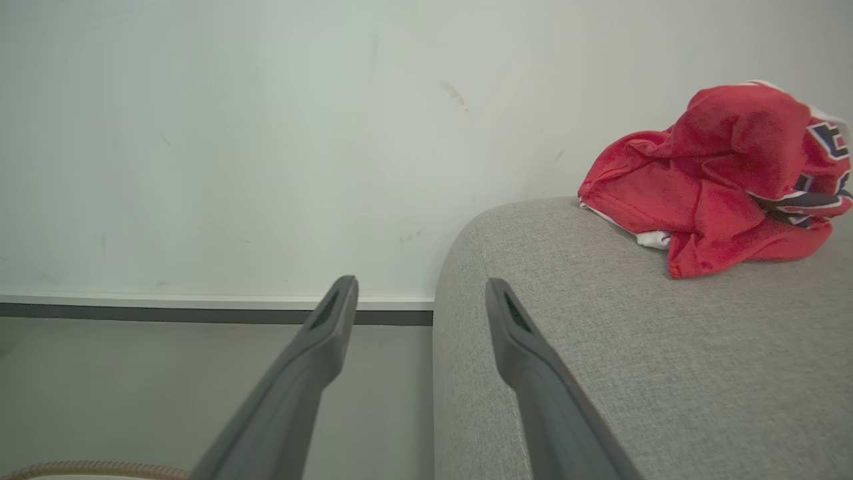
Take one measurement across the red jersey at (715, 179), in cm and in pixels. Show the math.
Real size ≈ 11.7 cm
Opposite edges: (700, 90), (731, 266)
Size in the image = √((731 − 700)² + (266 − 90)²) = 179 px
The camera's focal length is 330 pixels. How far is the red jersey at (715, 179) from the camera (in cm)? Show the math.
Distance = focal length × real size ÷ size in the image = 330 × 11.7 ÷ 179 = 21.6 cm
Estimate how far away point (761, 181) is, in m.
0.198
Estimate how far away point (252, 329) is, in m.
0.631
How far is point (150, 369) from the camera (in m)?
0.551
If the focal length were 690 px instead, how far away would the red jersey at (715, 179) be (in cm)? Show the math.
Distance = focal length × real size ÷ size in the image = 690 × 11.7 ÷ 179 = 45.1 cm
